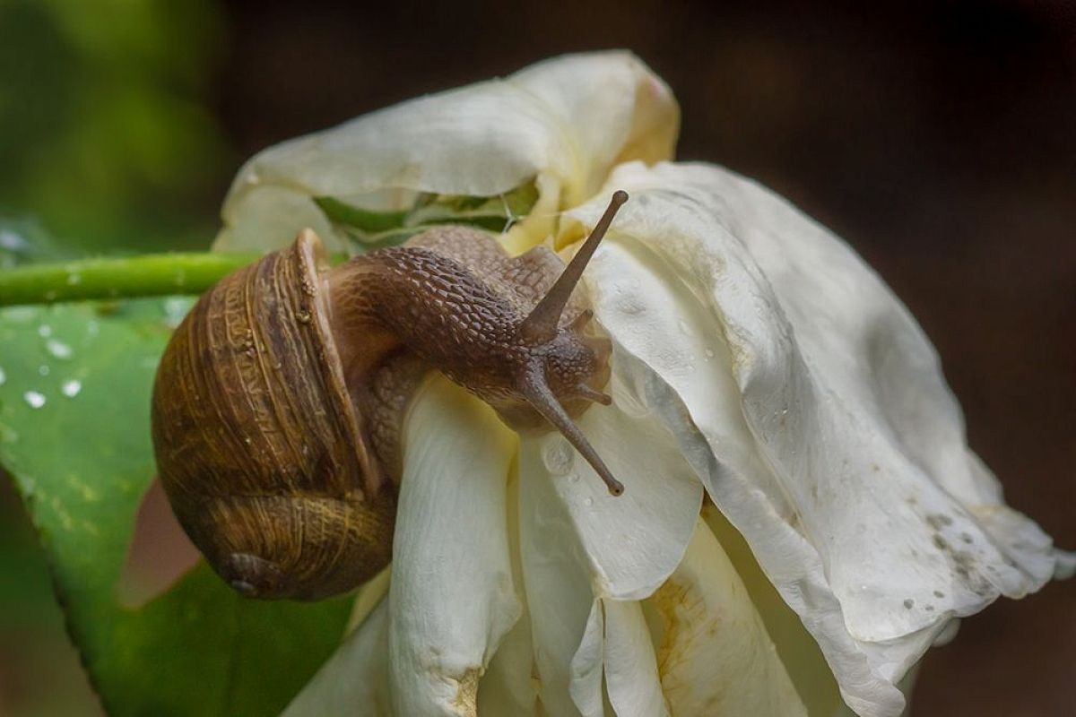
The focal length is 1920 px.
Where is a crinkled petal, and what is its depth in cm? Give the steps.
Location: (463, 145)
Endpoints: (224, 206), (669, 97)
Size in pixels = sqrt((669 - 224)^2 + (206 - 97)^2) = 458 px
Physical size ≈ 4.0 cm
Distance = focal length * physical size / size in pixels = 1920 * 4.0 / 458 = 16.8 cm
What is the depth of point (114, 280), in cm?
16.9
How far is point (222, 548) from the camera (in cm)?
15.0
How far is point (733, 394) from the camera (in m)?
0.139
